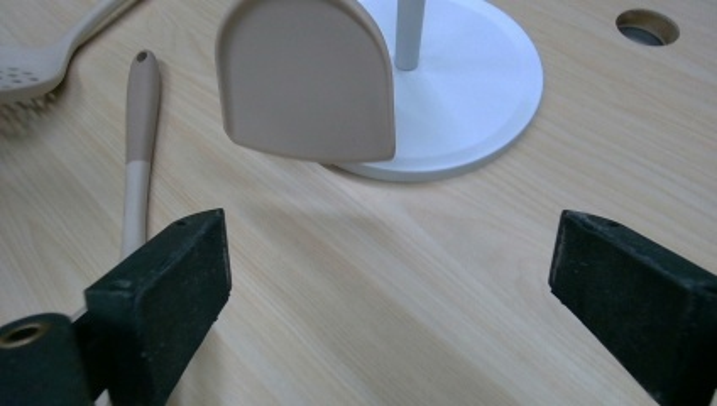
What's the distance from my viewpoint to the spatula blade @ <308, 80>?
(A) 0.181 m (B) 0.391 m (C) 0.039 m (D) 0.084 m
A
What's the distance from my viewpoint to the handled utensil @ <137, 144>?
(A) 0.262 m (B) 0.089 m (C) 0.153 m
A
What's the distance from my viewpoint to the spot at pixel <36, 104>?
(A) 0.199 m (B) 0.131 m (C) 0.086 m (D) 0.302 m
D
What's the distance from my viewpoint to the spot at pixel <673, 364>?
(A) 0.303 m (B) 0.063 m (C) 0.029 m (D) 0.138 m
B
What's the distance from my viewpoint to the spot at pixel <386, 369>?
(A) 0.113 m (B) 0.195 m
B
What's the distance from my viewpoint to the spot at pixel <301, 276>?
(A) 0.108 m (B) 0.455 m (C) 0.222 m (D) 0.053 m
C
